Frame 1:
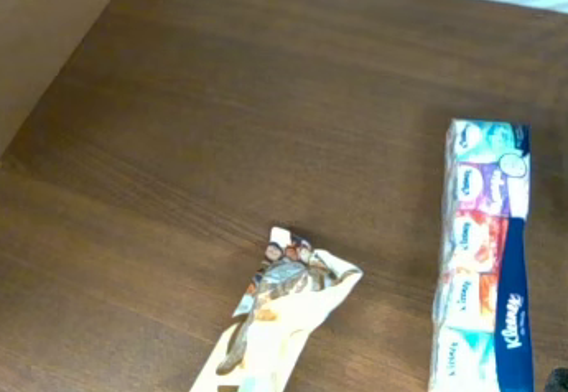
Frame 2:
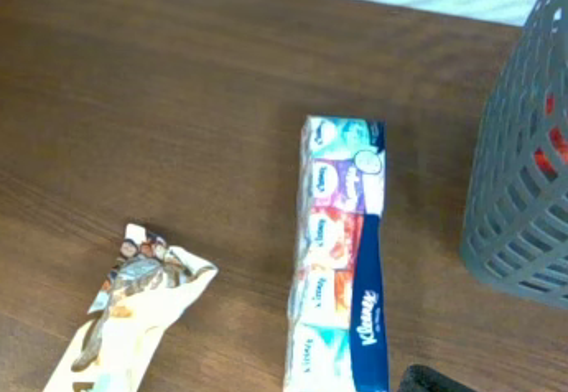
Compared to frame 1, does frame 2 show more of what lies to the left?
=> No
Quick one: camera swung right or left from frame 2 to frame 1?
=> Left
